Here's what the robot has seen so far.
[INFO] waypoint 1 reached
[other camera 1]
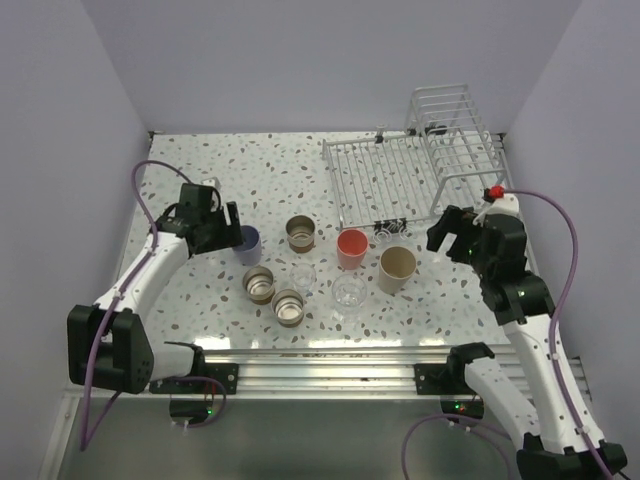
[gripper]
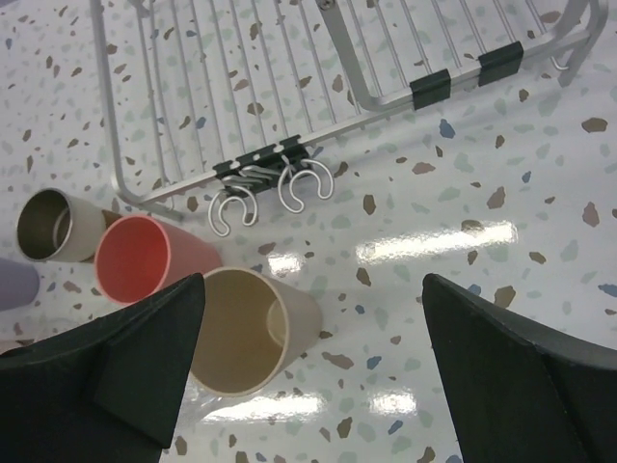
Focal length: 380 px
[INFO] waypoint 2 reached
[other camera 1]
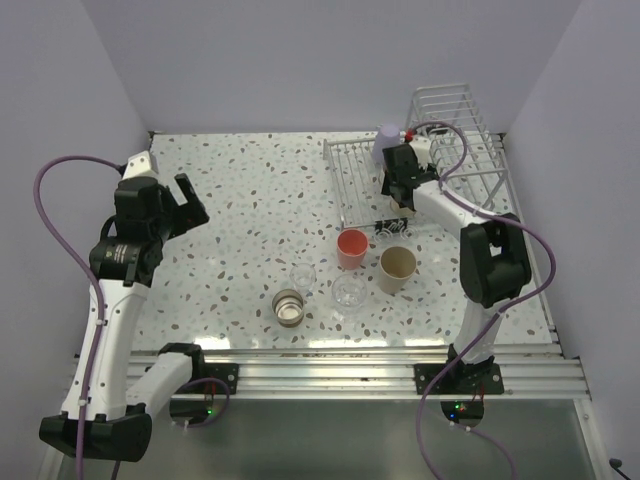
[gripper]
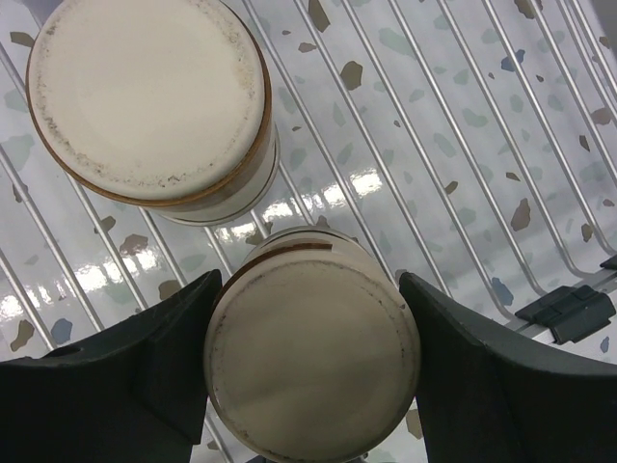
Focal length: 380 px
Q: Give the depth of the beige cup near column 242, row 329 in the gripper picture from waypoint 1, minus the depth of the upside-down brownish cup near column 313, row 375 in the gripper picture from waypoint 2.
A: 23.3 cm
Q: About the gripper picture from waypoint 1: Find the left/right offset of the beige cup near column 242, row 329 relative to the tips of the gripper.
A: left by 6.5 cm
